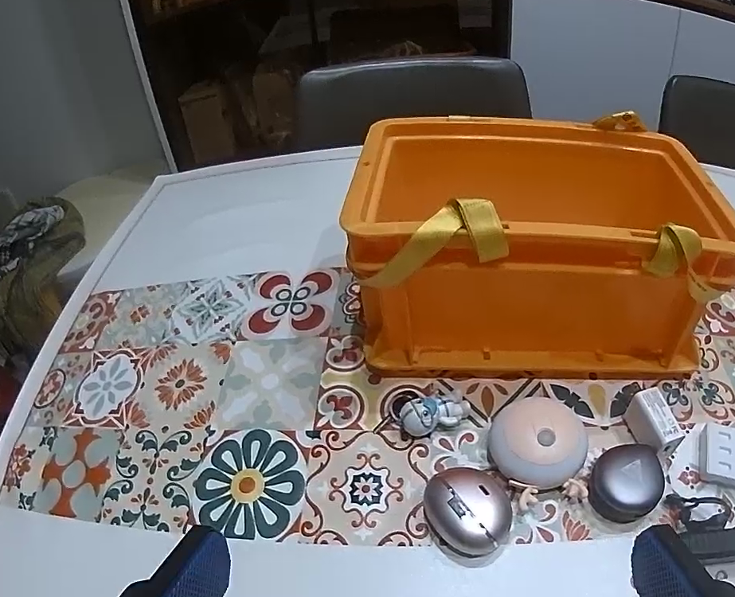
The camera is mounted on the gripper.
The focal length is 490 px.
The camera depth at the white charger at [656, 417] is 298 millimeters.
The estimated distance from the black bar at [724, 540] to the small blue-white figurine at [429, 413] is 231 millimeters.
From the empty orange crate at [541, 264] to the silver mouse at [467, 513] it is 167 millimeters.
The 3D distance between pixel [161, 484] and the grey pebble-shaped case at [626, 483] comes to 353 millimeters.
In this photo, of the small blue-white figurine at [429, 413] and the grey pebble-shaped case at [626, 483], the more distant one is the small blue-white figurine.
